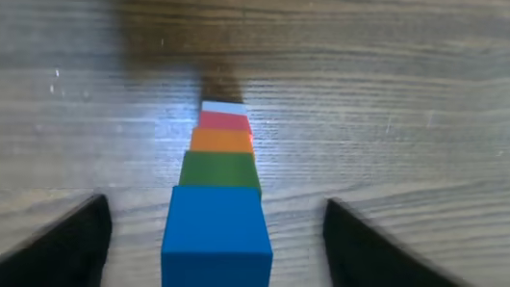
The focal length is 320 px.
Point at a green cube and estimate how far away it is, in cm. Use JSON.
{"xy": [211, 168], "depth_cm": 11.2}
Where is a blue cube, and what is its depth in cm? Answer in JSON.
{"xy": [215, 249], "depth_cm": 7.3}
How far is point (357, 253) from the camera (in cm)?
7.9
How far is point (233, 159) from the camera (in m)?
0.117
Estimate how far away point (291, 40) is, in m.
0.184
